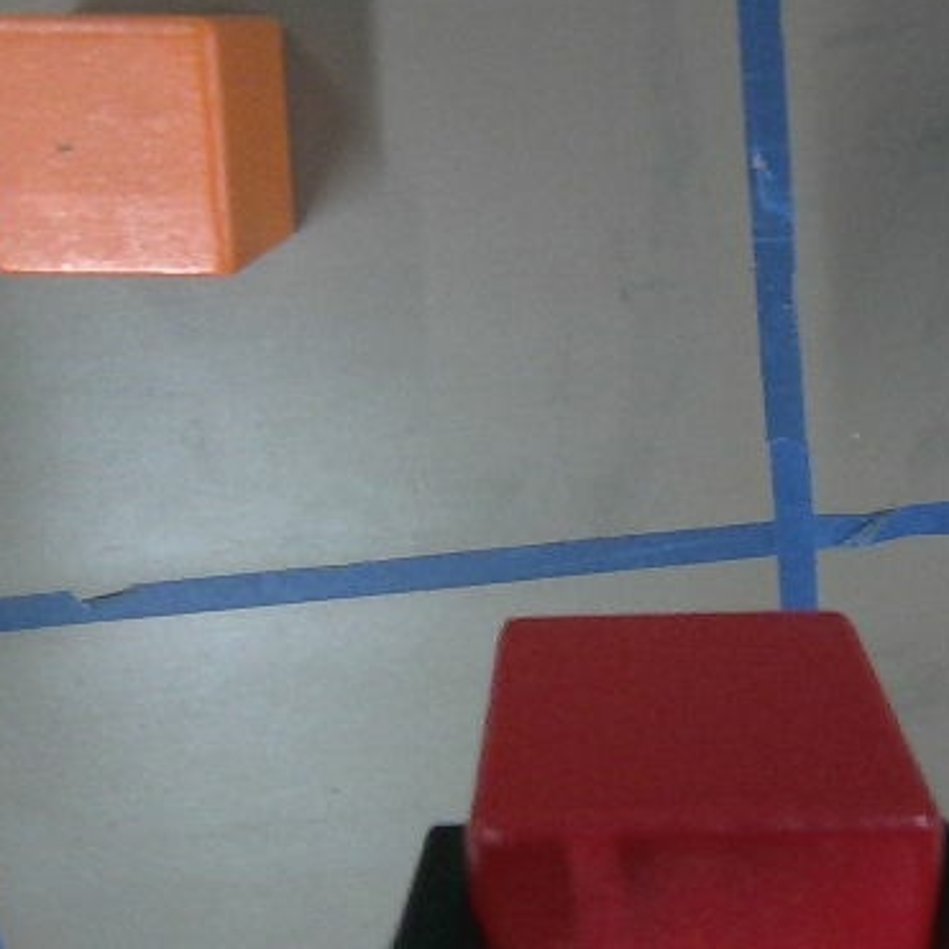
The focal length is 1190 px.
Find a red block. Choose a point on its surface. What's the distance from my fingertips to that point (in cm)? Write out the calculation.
Where the fingertips would meet: pixel (686, 886), depth ≈ 16.0 cm
Red block: pixel (704, 830), depth ≈ 12.4 cm
Forward = object depth − fingertip depth = 12.4 − 16.0 = -3.6 cm
Right of the fingertips ≈ -0.1 cm
Down from the fingertips ≈ -1.9 cm
Total distance = √(forward² + right² + down²) = √((-3.6)² + (-0.1)² + (-1.9)²) = 4.1 cm
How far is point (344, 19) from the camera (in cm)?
26.4
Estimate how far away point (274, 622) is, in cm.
31.6
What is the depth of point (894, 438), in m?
0.296
